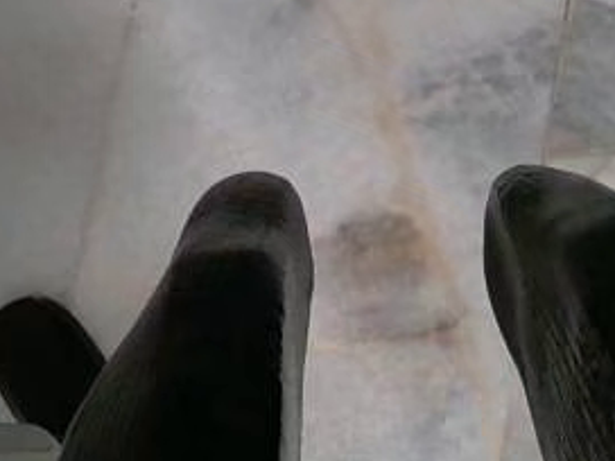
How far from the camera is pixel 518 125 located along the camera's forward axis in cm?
68.0

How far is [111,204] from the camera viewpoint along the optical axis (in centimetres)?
66.4

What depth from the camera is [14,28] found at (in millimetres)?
656

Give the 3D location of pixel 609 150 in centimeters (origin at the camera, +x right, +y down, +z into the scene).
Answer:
(22.7, -6.1, 68.1)

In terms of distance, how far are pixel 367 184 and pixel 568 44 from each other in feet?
0.60

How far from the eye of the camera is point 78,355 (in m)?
0.60

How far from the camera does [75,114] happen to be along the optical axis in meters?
0.66

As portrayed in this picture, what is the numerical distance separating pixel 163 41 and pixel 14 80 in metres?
0.11

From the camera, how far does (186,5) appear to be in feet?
2.18

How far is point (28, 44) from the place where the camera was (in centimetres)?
65.7

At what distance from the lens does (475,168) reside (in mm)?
679

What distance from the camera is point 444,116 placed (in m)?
0.68

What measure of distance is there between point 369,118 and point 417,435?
233mm

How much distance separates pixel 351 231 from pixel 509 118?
14.7 cm

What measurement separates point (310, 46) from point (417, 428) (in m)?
0.29

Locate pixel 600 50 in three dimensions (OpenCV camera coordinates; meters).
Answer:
(0.220, -0.135, 0.673)

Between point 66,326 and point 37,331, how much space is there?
2.0 centimetres

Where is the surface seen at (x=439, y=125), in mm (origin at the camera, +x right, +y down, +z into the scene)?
(99, -79, 679)
